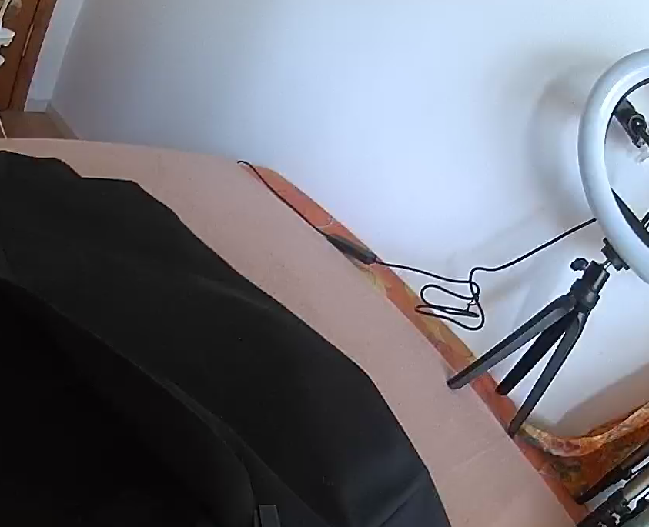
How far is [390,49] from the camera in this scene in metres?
0.66

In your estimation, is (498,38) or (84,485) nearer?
(84,485)

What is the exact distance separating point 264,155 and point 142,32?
1.996 ft

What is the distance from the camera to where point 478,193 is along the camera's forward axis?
593 millimetres

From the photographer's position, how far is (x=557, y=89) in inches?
20.46

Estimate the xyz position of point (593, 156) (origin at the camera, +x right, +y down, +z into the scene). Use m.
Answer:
(0.270, -0.123, 0.415)

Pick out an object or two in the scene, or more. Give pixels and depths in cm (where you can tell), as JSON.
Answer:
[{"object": "pants", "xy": [163, 351]}, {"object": "tripod", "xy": [559, 326], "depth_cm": 45.3}]

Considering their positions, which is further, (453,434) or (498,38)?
(498,38)

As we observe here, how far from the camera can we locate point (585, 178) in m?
0.42

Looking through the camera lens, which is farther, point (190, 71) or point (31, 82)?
point (31, 82)

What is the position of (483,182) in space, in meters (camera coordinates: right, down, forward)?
(0.206, -0.113, 0.590)

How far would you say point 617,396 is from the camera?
0.47 metres

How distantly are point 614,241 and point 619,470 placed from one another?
0.25m

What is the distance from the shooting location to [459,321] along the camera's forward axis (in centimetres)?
59.9

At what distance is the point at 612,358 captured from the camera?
47.9 cm

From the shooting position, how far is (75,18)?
135.2 centimetres

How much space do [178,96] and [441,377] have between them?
825 millimetres

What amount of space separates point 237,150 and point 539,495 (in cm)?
73.9
